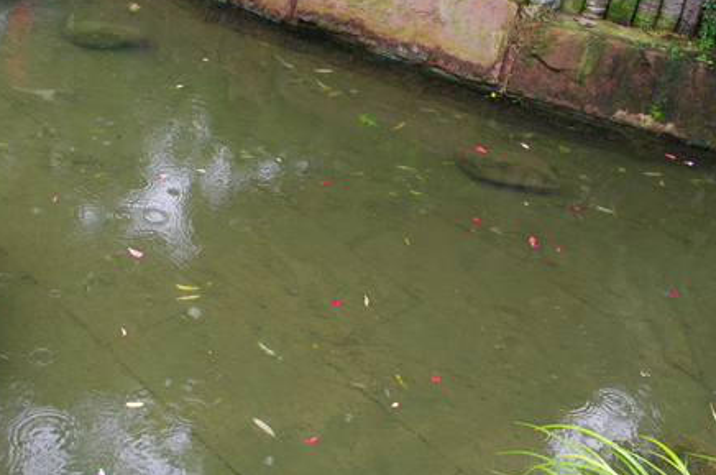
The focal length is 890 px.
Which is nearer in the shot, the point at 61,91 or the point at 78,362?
the point at 78,362

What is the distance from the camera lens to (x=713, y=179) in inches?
190

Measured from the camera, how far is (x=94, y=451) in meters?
2.68

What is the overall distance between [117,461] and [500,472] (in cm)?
115

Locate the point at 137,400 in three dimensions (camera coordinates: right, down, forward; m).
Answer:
(-0.68, 0.50, 2.86)

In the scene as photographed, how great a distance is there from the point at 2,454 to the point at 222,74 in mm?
2745

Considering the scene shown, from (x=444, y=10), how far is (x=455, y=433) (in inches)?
119

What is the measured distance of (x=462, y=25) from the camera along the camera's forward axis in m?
5.18

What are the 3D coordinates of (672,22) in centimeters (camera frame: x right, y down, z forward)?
(191, -131, 518)

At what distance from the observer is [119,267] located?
3.37 metres

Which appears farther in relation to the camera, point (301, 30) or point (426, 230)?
point (301, 30)

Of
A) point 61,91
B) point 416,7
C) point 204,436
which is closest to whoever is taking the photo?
point 204,436

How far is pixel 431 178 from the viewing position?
4284 millimetres

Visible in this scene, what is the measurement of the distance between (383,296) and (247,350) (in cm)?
61

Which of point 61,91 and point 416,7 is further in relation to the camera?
point 416,7

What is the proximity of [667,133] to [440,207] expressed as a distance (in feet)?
6.08

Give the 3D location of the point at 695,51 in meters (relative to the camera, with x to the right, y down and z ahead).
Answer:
(1.99, -1.09, 5.02)

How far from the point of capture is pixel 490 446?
9.49 feet

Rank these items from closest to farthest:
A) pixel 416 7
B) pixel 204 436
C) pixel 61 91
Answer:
pixel 204 436, pixel 61 91, pixel 416 7

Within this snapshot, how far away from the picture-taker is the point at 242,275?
344 cm

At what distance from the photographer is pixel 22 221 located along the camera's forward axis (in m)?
3.51

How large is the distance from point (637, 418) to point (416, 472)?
901 millimetres

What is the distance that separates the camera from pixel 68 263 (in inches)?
132
